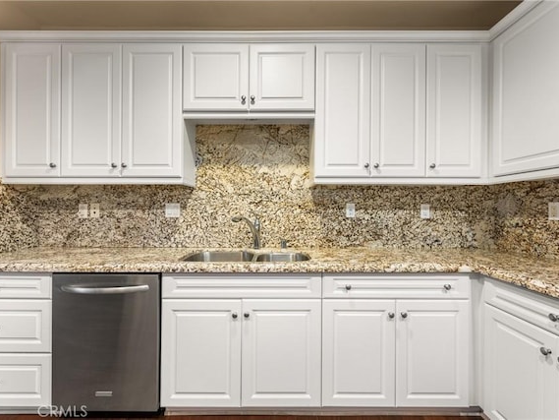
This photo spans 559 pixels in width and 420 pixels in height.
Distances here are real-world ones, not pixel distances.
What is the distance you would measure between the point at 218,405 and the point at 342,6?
2734mm

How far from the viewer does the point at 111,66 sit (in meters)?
2.24

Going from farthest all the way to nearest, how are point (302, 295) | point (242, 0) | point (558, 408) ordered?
point (242, 0) > point (302, 295) > point (558, 408)

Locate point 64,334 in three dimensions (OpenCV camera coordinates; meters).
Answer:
(-1.22, 0.71, 1.89)

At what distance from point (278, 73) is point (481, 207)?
1.86 m

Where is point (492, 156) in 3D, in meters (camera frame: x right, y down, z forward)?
(1.41, -0.35, 2.21)

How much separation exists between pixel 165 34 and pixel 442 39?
186 cm

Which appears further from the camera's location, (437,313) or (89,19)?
(89,19)

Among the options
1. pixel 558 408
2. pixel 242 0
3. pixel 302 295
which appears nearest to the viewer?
pixel 558 408

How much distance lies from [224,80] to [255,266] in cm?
126

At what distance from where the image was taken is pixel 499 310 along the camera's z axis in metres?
1.76

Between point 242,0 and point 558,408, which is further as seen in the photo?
point 242,0

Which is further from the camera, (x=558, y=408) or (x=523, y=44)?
(x=523, y=44)

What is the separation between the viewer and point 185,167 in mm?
2319

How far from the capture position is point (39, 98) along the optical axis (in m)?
2.25

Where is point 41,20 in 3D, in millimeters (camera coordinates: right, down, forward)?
(-1816, -1448, 2531)

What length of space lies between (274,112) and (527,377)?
200cm

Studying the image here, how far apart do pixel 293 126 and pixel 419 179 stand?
1.02 metres

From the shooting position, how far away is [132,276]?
1877 millimetres

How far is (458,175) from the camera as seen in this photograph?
226 centimetres

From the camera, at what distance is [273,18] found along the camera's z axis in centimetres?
251

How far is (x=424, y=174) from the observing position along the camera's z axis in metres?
2.26

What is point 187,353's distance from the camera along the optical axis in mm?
1902
